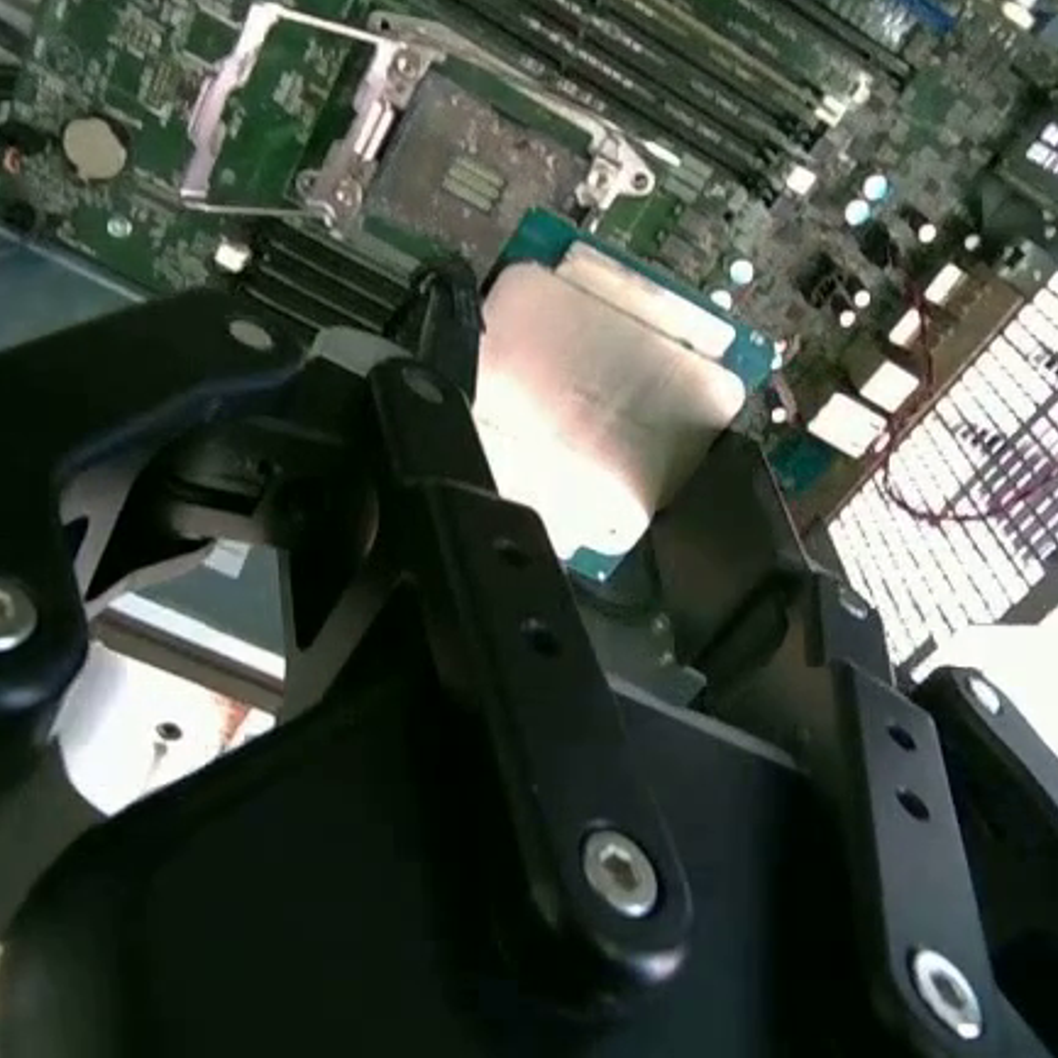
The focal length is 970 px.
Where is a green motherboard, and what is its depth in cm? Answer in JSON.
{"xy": [299, 91], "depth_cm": 30.8}
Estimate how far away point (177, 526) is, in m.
0.104
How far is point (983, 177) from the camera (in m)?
0.315
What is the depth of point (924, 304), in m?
0.322
